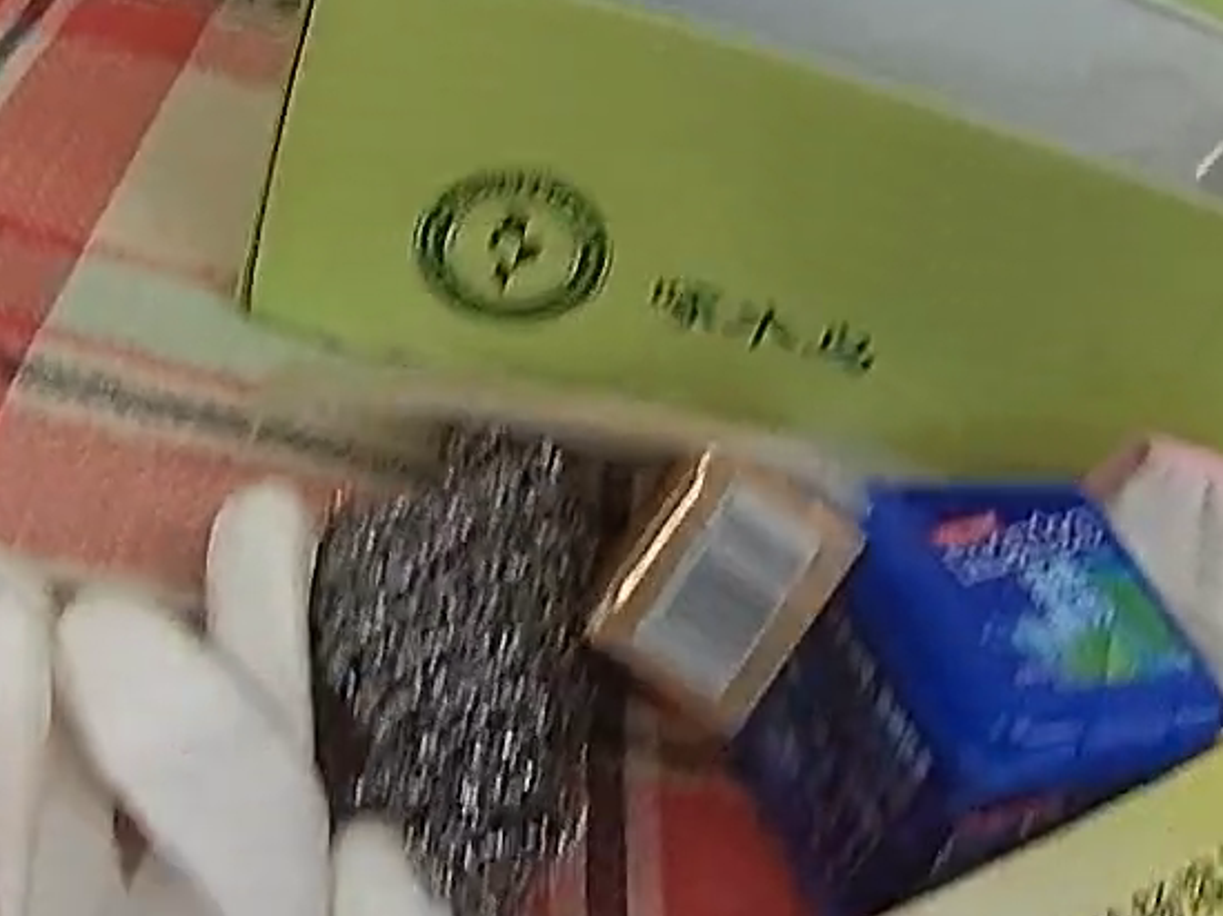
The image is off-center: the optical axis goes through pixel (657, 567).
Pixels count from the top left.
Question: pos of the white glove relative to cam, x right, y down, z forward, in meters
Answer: -0.053, 0.036, 0.213

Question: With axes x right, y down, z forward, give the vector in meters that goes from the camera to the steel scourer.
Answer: -0.022, 0.018, 0.227

